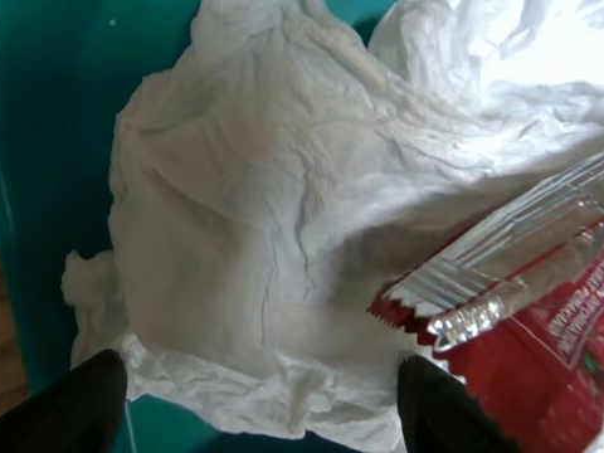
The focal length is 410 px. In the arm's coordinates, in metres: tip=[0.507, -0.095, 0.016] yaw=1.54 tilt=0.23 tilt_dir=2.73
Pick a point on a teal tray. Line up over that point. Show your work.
Teal tray: pixel (57, 62)
Spot straight below the gripper: (260, 372)
Gap right in the image ~ -0.042 m
Gap up in the image ~ 0.069 m
Image right, in the arm's axes = (cos(yaw), sin(yaw)) = (cos(1.54), sin(1.54)) = (0.031, 1.000)
Image up, in the arm's axes = (-sin(yaw), cos(yaw)) = (-1.000, 0.031)
Move = gap right * image right + gap up * image up = -0.042 * (0.031, 1.000) + 0.069 * (-1.000, 0.031) = (-0.070, -0.040) m
Target = tip + move = (0.507, -0.095) + (-0.070, -0.040) = (0.437, -0.135) m
Distance to move = sqrt((-0.070)**2 + (-0.040)**2) = 0.081 m
Lined up to begin with (within 0.02 m)? 0.081 >= 0.02, so no
